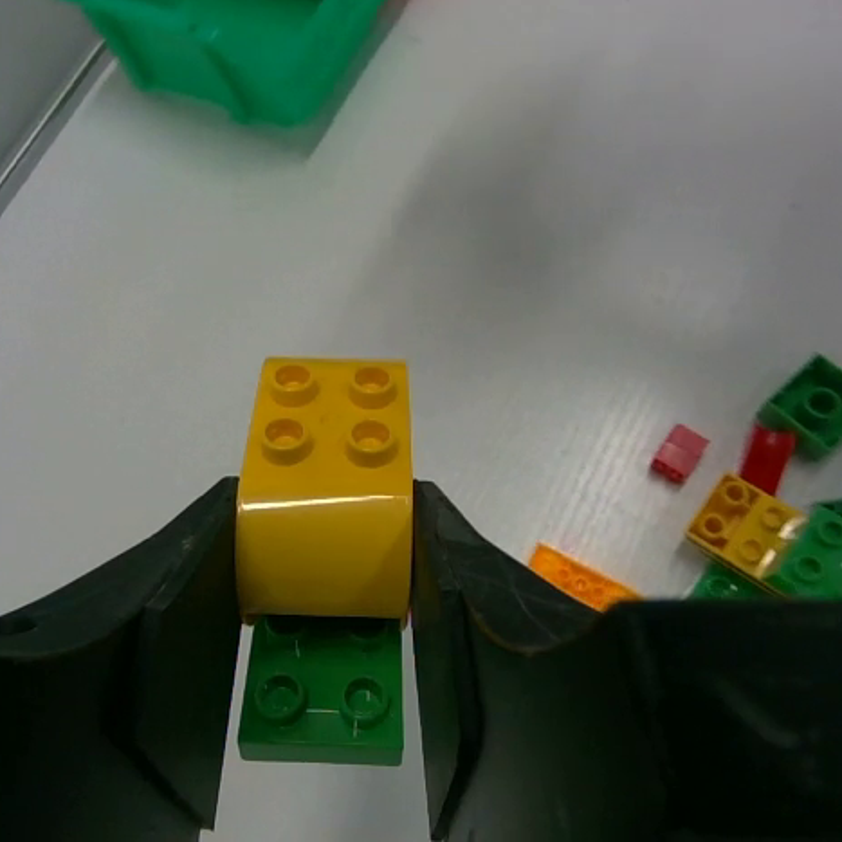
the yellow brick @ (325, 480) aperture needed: 0.03 m
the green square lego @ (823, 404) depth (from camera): 0.30 m
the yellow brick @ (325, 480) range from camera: 0.13 m
